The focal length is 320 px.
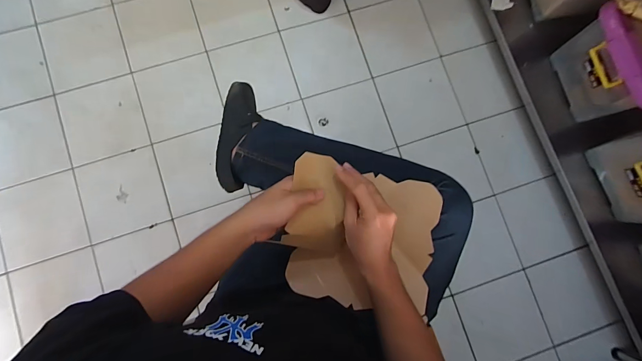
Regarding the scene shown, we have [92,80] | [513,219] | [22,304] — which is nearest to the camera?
[22,304]

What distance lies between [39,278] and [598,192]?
1880 millimetres

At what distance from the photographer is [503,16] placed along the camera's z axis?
1.24 meters

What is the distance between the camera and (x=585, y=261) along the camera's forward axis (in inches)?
42.32

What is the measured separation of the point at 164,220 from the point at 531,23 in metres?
1.50

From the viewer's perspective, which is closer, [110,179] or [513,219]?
[110,179]

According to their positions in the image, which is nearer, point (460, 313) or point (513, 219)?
point (460, 313)

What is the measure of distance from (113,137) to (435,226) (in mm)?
1154

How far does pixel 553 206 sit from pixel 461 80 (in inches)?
22.25

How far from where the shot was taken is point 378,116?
120.2 cm

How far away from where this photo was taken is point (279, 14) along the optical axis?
1.23 meters

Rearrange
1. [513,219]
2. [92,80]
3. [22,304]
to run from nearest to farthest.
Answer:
[22,304] < [92,80] < [513,219]

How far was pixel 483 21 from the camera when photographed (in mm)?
1187

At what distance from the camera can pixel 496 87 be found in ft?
3.84

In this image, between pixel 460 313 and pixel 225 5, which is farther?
pixel 225 5

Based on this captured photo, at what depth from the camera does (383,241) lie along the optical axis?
45.0 centimetres

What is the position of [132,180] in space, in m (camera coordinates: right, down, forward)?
(-0.676, -0.001, 1.134)

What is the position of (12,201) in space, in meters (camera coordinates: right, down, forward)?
(-1.069, 0.071, 1.097)

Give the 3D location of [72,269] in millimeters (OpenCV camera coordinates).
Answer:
(-841, 300, 1071)

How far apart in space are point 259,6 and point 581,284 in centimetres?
155.9

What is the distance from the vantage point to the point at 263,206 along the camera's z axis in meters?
0.42

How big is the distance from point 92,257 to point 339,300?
3.234 ft

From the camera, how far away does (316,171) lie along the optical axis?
472 mm
